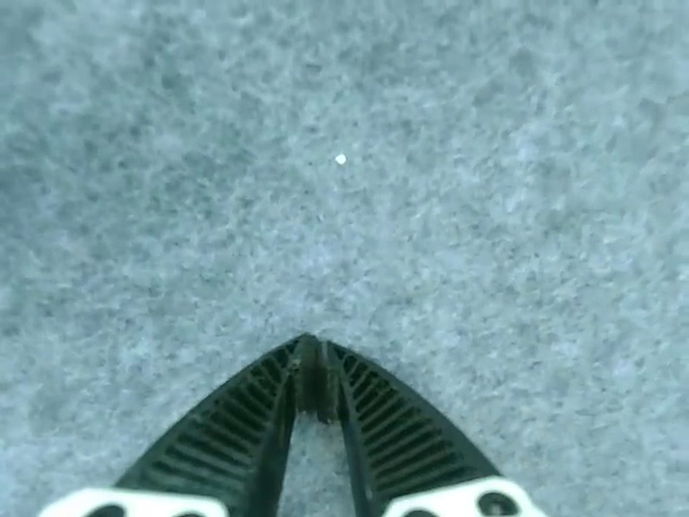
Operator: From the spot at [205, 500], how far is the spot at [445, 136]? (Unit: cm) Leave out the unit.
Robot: 9.8
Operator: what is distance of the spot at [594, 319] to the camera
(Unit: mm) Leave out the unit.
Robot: 137
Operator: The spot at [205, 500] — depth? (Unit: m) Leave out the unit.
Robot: 0.078
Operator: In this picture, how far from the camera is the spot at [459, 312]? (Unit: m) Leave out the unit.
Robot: 0.136
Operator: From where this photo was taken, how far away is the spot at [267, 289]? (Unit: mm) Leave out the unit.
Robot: 132
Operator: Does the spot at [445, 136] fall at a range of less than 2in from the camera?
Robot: no
